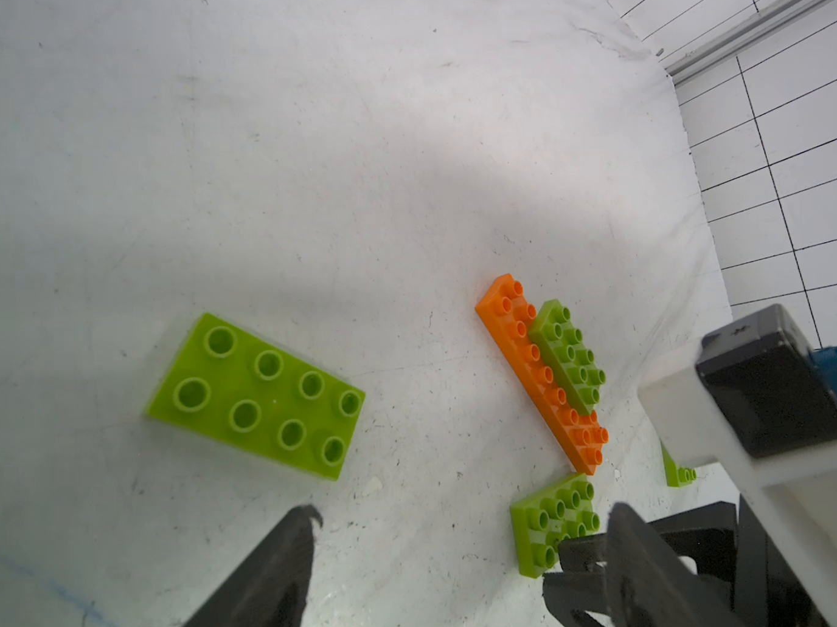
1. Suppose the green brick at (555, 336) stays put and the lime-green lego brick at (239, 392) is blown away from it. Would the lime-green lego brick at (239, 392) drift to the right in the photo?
No.
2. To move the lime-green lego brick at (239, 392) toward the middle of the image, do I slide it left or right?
Right.
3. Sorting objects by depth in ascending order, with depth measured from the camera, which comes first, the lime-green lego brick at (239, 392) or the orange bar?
The lime-green lego brick.
